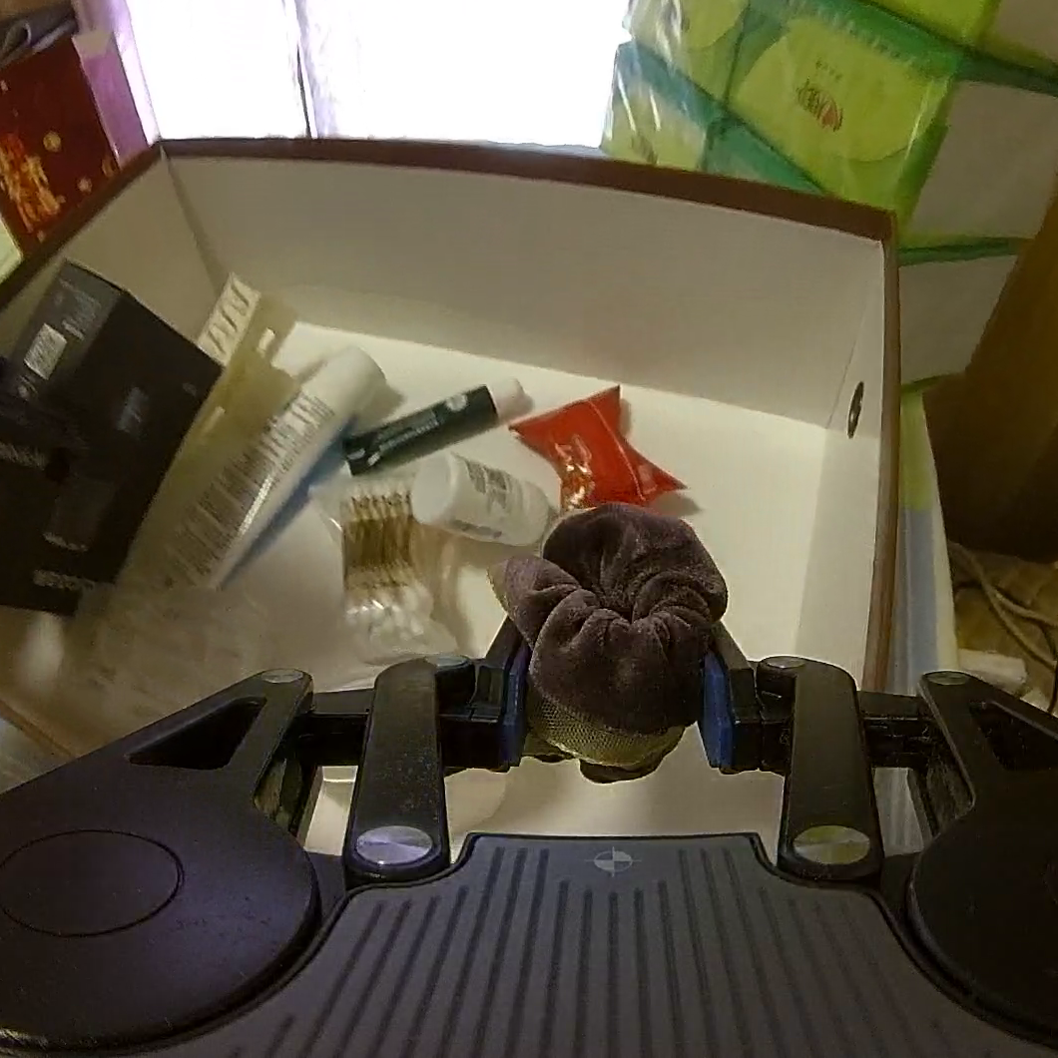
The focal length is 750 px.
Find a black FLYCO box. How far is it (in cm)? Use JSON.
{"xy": [23, 542], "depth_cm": 21.0}
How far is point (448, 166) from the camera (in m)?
0.272
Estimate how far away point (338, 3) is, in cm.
109.0
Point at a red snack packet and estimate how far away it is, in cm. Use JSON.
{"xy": [577, 438], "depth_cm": 29.5}
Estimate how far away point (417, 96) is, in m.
1.244
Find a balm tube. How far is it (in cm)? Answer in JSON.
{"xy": [472, 411], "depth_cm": 31.7}
